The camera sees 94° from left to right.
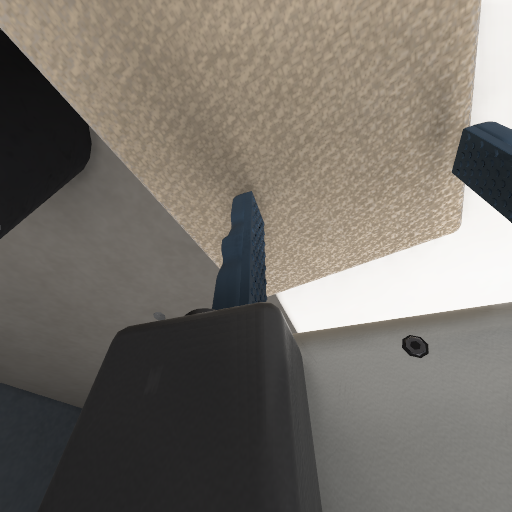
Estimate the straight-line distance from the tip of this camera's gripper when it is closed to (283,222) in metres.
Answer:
0.035

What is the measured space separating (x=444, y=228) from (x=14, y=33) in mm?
255

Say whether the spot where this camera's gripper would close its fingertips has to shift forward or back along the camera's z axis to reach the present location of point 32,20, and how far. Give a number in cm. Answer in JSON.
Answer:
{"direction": "back", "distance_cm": 3.9}

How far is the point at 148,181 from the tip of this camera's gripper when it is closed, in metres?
0.068

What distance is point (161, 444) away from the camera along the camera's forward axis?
2.8 cm

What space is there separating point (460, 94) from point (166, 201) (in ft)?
0.542

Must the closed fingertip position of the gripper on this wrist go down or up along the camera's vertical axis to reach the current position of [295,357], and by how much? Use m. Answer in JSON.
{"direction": "down", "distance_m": 0.045}

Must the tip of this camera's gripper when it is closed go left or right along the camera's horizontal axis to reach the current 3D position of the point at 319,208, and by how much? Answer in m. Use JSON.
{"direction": "right", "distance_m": 0.040}

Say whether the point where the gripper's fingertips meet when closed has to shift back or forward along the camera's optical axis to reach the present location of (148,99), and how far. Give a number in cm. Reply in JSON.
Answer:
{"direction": "back", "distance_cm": 2.0}

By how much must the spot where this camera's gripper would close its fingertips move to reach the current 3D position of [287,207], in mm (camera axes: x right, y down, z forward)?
(19, -4, 22)

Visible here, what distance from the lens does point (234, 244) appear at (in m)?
0.099

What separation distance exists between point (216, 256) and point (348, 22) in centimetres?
14.5

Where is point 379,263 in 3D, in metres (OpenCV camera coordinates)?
(0.111, 0.007, 0.215)

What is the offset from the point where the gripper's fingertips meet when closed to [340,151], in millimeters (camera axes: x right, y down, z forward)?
(45, -30, -1)

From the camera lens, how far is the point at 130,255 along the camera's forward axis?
1.328 meters

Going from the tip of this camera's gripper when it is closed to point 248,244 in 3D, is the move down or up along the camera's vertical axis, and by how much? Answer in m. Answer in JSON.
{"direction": "down", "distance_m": 0.023}

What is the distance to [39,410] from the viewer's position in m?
2.656

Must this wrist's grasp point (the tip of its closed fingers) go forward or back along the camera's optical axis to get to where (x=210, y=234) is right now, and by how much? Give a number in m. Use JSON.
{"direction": "forward", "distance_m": 0.035}

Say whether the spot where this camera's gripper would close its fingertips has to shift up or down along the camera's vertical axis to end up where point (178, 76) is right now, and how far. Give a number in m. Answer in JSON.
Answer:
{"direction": "up", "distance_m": 0.053}

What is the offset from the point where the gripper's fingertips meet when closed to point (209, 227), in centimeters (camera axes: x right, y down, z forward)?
(-3.4, 0.8, 3.1)
